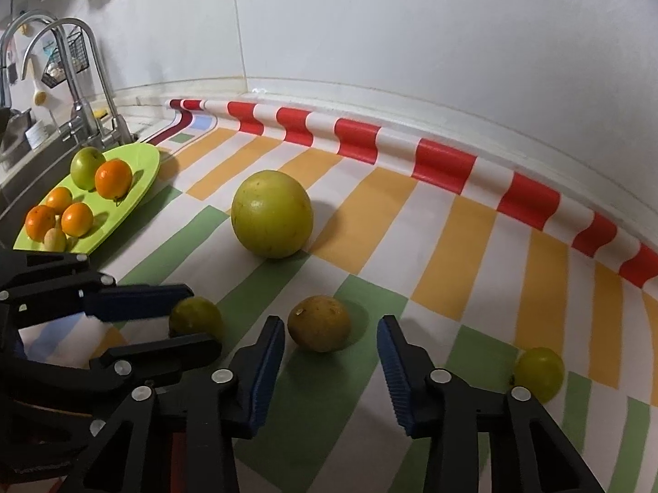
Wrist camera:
vertically in the picture, does the brown speckled fruit located at (320, 325) go down or up to reach the large green fruit located at (271, 216)?
(a) down (b) up
(b) up
Is the large green fruit located at (271, 216) too wide for the jaws at an opening of 7 cm?
(a) No (b) Yes
(a) No
